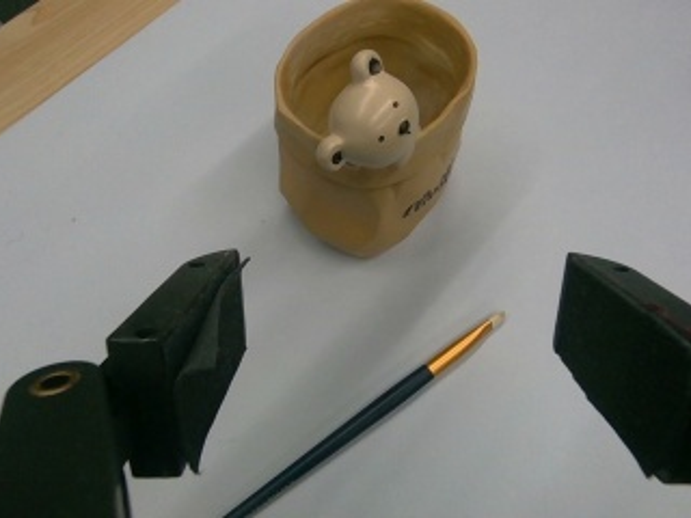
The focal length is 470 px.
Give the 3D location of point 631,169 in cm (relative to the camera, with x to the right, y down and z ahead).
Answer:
(14.9, -4.6, 23.9)

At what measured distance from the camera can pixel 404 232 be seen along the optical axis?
0.700ft

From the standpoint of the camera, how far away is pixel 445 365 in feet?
0.66

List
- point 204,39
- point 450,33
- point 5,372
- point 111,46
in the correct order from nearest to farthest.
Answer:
point 450,33, point 5,372, point 204,39, point 111,46

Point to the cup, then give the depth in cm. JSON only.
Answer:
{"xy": [374, 124], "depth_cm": 13.5}

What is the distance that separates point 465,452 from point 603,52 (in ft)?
0.78

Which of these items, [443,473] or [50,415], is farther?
[443,473]

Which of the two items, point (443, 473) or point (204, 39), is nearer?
point (443, 473)

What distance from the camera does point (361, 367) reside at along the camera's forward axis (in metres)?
0.21

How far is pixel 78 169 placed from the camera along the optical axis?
25.2cm

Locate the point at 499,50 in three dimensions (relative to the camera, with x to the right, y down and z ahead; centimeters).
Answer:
(9.0, -12.2, 27.1)

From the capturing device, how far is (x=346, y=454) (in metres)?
0.19

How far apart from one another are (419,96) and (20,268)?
0.21 metres

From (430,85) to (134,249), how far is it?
16.1 centimetres

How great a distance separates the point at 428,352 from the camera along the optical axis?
0.683 feet

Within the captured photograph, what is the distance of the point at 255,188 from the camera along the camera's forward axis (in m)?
0.24

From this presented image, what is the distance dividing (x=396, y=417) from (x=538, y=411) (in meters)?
0.06

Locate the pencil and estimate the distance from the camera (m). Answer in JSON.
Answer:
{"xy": [372, 415], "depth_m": 0.194}

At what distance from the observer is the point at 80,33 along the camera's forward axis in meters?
0.32
